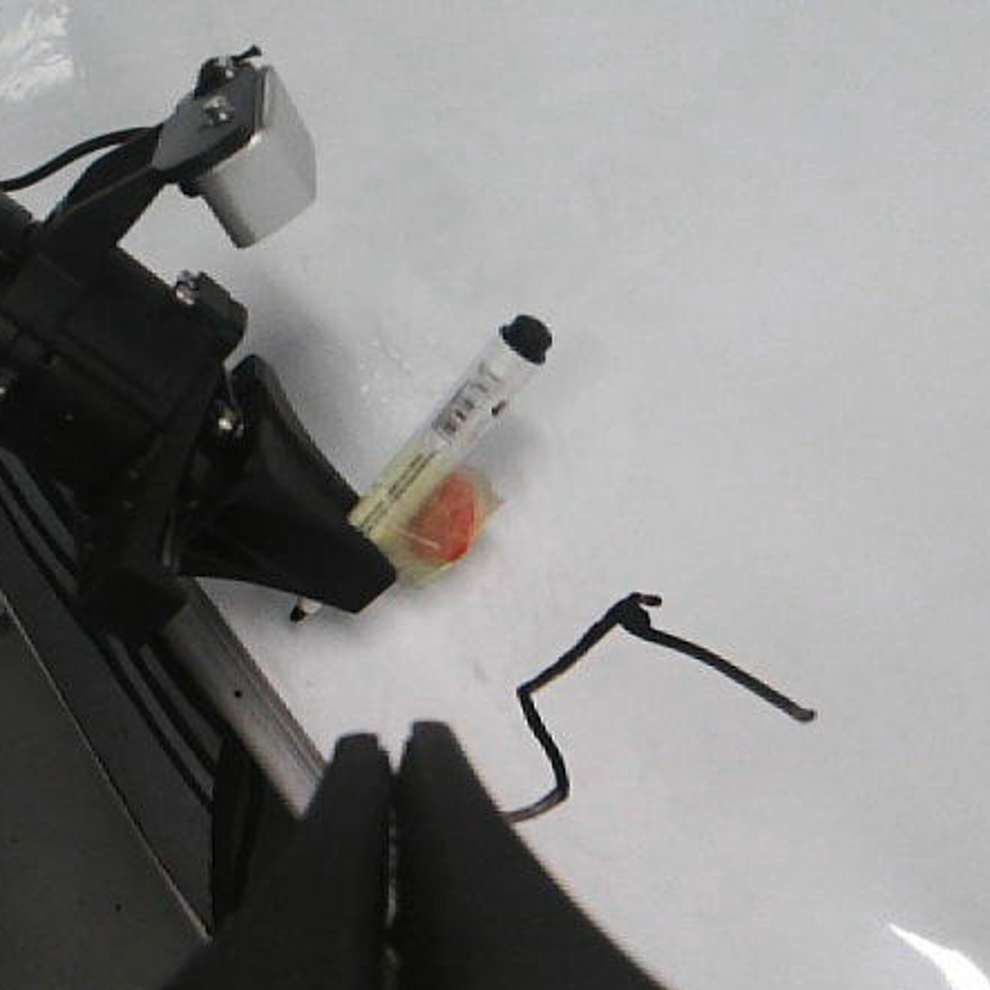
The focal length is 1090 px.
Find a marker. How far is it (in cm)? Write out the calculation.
Pixel: (512, 356)
Endpoints: (375, 541), (531, 318)
Span in the image = √((531 − 375)² + (541 − 318)²) = 272 px
Physical span ≈ 8.2 cm
Depth = focal length × physical span / span in the image = 1090 × 8.2 / 272 = 32.9 cm
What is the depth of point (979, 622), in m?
0.279
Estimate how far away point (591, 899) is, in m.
0.323
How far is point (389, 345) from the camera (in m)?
0.389
